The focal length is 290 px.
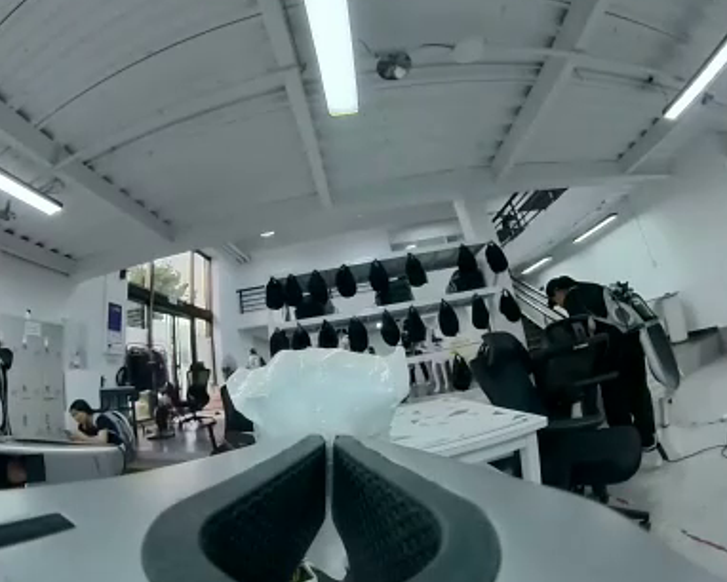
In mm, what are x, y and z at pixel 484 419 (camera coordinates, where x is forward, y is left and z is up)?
(928, -424, -439)

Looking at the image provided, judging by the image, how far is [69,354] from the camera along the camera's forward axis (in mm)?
2958

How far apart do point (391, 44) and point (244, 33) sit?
0.914m

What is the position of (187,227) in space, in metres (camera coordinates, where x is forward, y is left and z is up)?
(3.123, 2.141, 0.800)

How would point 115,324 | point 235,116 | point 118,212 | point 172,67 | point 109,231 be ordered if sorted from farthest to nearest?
point 115,324
point 109,231
point 118,212
point 235,116
point 172,67

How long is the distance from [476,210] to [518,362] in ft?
6.639

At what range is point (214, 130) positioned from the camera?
1.918 meters

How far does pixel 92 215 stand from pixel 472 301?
3.923 meters

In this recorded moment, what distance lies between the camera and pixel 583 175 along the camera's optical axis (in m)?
3.029

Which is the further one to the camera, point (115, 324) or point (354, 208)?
point (115, 324)

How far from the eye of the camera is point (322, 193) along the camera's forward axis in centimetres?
278.0

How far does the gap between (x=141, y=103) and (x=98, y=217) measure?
179.9 cm

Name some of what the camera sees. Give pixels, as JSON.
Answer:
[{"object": "wrapping", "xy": [316, 388]}]

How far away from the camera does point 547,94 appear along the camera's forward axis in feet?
6.165

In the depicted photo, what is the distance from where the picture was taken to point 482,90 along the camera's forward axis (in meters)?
2.043

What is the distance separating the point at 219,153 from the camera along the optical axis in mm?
2176

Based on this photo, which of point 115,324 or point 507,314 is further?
point 115,324

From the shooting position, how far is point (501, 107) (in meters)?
2.243
